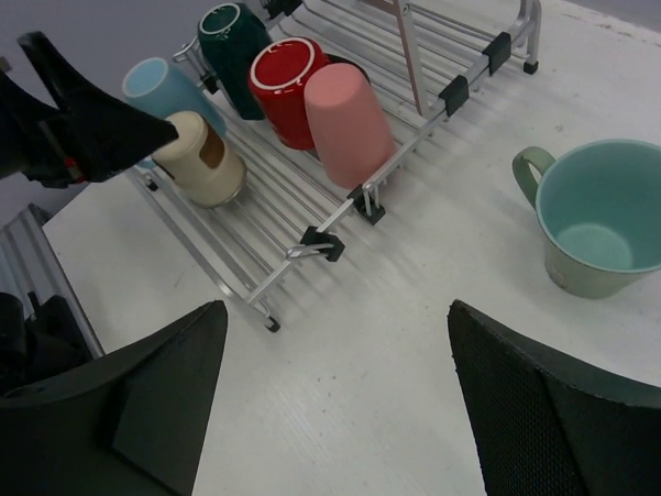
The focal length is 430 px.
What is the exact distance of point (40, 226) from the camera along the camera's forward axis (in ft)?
2.13

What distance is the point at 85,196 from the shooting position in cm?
65.1

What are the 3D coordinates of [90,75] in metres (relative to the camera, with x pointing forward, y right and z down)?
(0.602, -0.333, -0.240)

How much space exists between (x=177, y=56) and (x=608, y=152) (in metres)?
0.46

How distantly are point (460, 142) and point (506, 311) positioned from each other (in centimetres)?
20.0

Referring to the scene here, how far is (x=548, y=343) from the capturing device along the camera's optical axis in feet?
1.21

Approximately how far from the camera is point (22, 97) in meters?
0.29

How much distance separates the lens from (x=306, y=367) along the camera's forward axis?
0.43 m

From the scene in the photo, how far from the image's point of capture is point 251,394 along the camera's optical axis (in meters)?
0.43

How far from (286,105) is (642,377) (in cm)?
39.2

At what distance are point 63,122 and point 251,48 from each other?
0.23 metres

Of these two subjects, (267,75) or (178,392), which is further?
(267,75)

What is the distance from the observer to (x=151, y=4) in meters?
0.60

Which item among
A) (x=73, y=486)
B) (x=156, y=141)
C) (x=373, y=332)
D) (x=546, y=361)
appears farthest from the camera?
(x=373, y=332)

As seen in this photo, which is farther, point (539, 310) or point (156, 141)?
point (539, 310)

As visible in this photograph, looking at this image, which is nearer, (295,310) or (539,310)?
(539,310)

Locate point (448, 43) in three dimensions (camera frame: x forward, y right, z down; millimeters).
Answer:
(552, 151, -263)

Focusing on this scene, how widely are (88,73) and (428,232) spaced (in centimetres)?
51.2

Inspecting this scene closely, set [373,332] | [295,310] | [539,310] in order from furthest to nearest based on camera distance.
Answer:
[295,310]
[373,332]
[539,310]

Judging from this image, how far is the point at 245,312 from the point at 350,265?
12.6 centimetres

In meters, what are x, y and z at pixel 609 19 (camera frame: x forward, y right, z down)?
(0.492, 0.325, -0.266)

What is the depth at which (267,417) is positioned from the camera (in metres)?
0.42

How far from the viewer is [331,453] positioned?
38.6 cm
